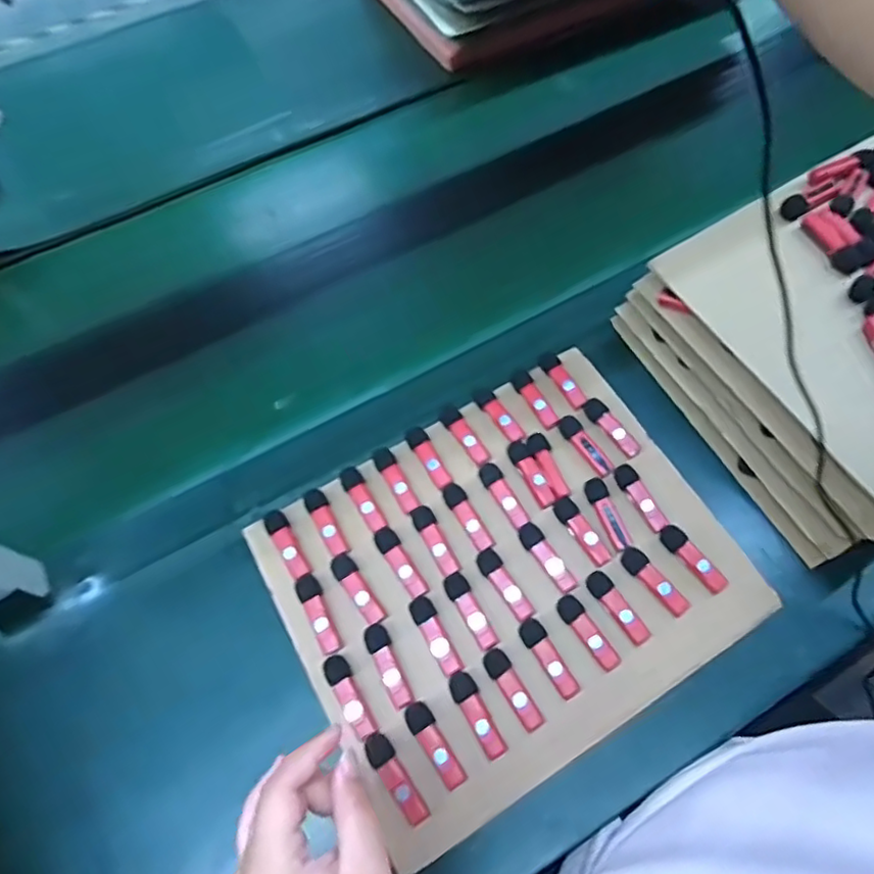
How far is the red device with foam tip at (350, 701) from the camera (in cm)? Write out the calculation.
Endpoints: (329, 656), (366, 737)
True span ≈ 6.9 cm
Apparent span = √((366 − 329)² + (737 − 656)²) = 89 px
Focal length ≈ 630 px
Distance from the camera = focal length × true span / apparent span = 630 × 6.9 / 89 = 48.8 cm
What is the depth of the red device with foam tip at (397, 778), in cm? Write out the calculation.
Endpoints: (370, 735), (420, 822)
True span ≈ 7.3 cm
Apparent span = √((420 − 370)² + (822 − 735)²) = 100 px
Distance from the camera = focal length × true span / apparent span = 630 × 7.3 / 100 = 46.0 cm
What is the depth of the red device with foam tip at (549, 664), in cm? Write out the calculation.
Endpoints: (524, 620), (573, 696)
True span ≈ 7.1 cm
Apparent span = √((573 − 524)² + (696 − 620)²) = 90 px
Distance from the camera = focal length × true span / apparent span = 630 × 7.1 / 90 = 49.7 cm
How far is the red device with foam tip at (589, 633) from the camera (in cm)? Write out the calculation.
Endpoints: (561, 597), (616, 667)
True span ≈ 7.0 cm
Apparent span = √((616 − 561)² + (667 − 597)²) = 89 px
Distance from the camera = focal length × true span / apparent span = 630 × 7.0 / 89 = 49.6 cm
